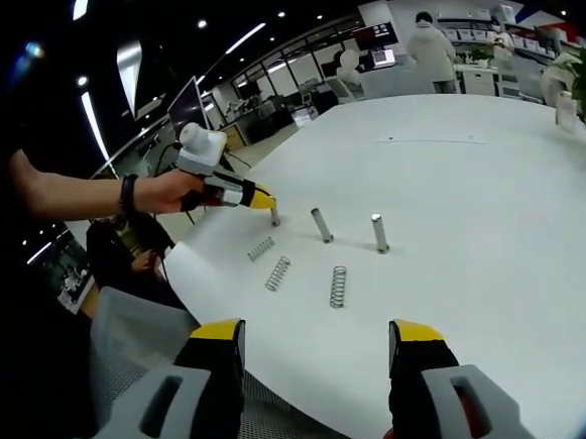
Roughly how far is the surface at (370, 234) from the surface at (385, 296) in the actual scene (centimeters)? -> 10.2
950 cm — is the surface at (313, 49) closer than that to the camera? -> yes
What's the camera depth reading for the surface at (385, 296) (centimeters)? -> 21.0
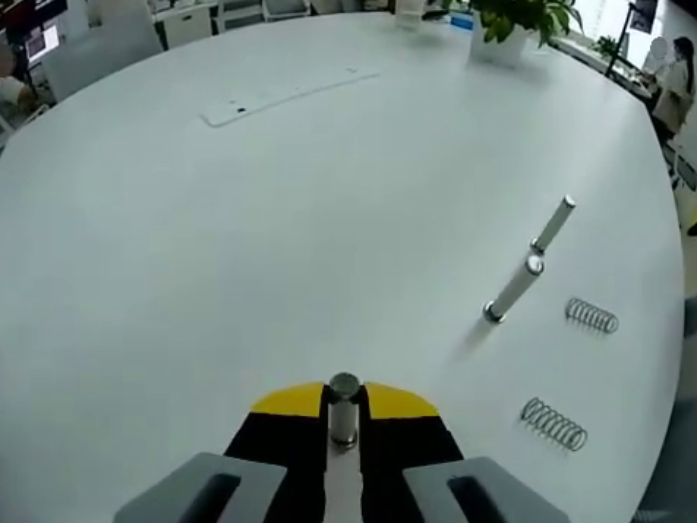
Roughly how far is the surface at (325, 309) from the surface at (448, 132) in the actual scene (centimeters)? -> 27.2
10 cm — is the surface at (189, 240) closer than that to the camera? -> no
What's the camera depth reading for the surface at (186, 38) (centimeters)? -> 188.1
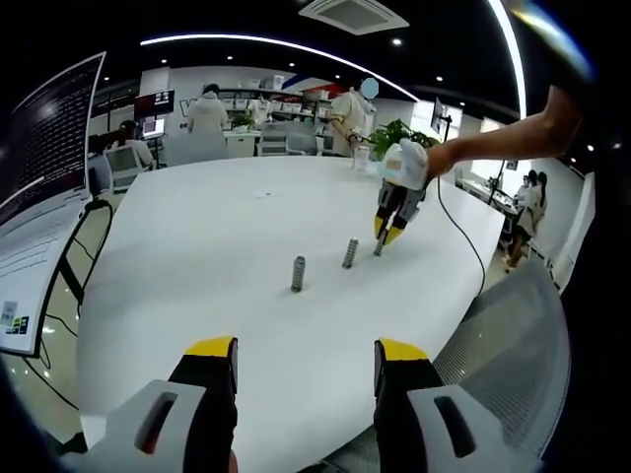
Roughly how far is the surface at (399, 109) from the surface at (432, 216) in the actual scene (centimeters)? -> 645.5
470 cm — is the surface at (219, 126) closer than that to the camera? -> yes
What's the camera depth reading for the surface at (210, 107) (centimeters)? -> 171.8
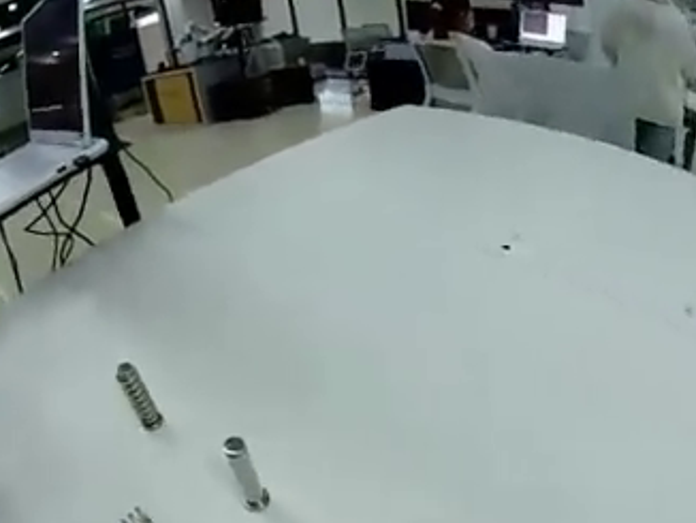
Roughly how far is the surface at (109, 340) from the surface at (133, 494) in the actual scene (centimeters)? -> 19.0
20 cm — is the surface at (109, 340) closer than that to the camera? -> no
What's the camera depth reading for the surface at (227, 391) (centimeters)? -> 32.2
